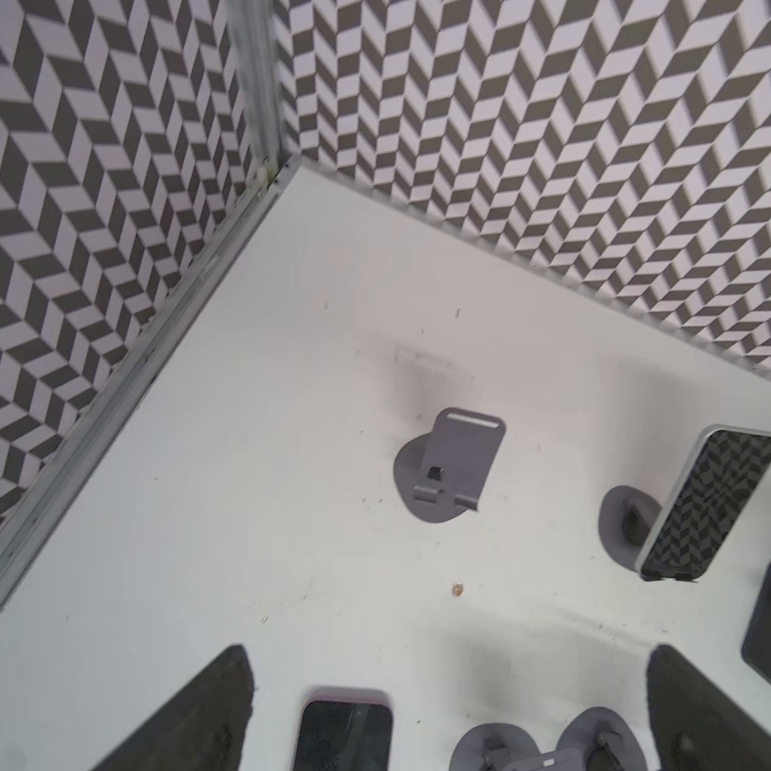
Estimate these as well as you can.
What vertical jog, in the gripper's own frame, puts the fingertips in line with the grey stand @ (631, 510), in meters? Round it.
0.20 meters down
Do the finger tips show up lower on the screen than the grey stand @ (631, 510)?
Yes
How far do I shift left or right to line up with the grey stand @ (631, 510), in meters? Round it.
0.21 meters right
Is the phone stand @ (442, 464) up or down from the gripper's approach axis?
Down
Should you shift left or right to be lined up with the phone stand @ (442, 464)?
Right
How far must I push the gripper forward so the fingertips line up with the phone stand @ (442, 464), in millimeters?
265 millimeters
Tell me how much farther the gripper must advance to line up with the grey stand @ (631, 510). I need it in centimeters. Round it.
30 centimeters
